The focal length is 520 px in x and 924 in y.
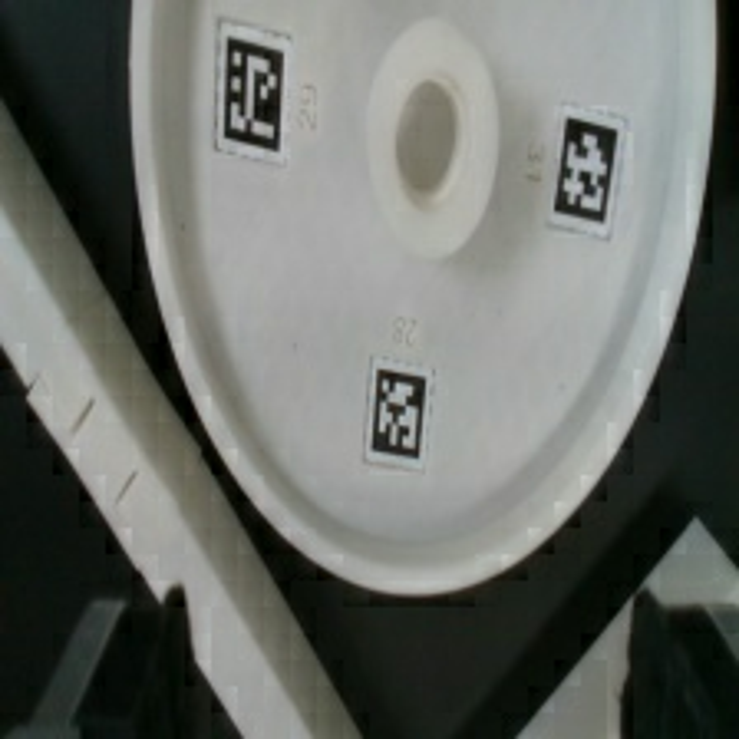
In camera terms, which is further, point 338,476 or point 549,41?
point 338,476

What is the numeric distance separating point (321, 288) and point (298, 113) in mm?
37

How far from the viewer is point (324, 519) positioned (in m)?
0.209

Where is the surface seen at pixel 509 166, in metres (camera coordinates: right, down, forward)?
(0.050, -0.041, 0.194)

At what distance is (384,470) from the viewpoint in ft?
0.696

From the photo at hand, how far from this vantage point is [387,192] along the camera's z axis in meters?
0.171

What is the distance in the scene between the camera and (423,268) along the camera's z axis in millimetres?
199

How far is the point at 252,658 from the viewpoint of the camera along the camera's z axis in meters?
0.198

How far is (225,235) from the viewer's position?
196 millimetres

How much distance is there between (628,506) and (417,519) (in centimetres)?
9.2

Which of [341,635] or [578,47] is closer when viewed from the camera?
[578,47]

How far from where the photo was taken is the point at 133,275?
20.2 cm

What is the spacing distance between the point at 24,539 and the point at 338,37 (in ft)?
0.570

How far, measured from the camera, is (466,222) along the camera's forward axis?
0.572 ft

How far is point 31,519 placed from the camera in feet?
0.711

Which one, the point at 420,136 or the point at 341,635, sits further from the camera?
the point at 341,635

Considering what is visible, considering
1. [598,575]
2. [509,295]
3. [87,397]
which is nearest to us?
[87,397]

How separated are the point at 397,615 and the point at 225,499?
0.079m

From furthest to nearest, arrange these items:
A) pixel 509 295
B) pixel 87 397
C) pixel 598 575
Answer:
pixel 598 575 → pixel 509 295 → pixel 87 397

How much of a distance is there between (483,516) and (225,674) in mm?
106

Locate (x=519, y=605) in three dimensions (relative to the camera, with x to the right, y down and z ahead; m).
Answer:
(0.064, 0.060, 0.231)

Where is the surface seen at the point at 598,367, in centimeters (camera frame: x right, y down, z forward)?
(8.6, 0.1, 20.1)
